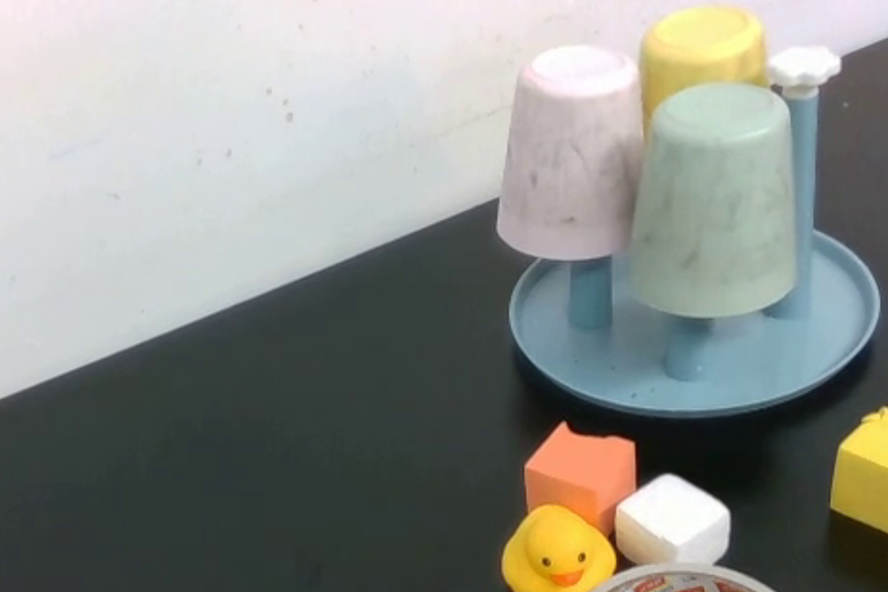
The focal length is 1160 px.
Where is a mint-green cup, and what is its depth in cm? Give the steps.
Position in the image: (714, 232)
Edges: (712, 83), (712, 317)
Size in pixels = 317 - 83 = 234 px
Real size ~ 10.4 cm
Distance from the camera = focal length * real size / size in pixels = 1160 * 10.4 / 234 = 51.6 cm
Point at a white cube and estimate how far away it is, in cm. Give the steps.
Position in the image: (672, 523)
Edges: (617, 519), (730, 519)
Size in pixels = 730 - 617 = 113 px
Real size ~ 4.7 cm
Distance from the camera = focal length * real size / size in pixels = 1160 * 4.7 / 113 = 48.2 cm
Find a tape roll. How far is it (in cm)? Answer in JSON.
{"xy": [651, 587], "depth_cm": 50.2}
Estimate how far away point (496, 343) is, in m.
0.677
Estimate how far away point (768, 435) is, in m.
0.574
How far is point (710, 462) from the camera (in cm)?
56.6
